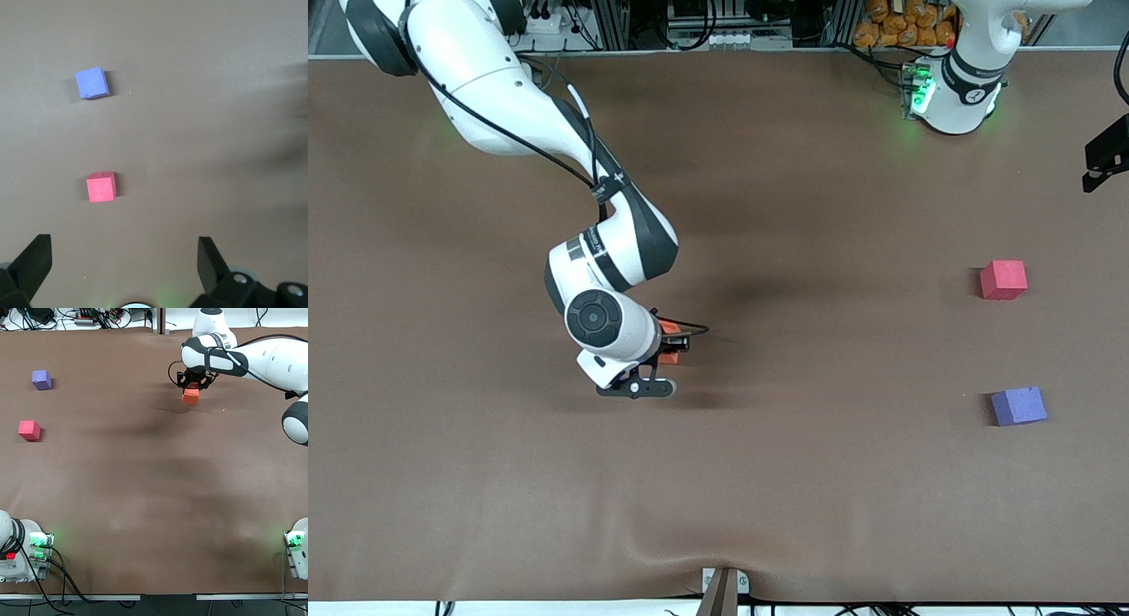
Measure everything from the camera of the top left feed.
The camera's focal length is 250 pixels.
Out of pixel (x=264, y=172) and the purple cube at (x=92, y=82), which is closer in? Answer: purple cube at (x=92, y=82)
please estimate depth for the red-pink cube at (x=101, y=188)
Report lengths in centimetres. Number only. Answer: 60.1
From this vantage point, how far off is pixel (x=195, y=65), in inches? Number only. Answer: 24.5
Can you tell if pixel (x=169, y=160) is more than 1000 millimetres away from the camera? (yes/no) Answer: No
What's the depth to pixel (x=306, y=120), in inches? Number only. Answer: 26.0
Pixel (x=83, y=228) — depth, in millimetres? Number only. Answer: 678
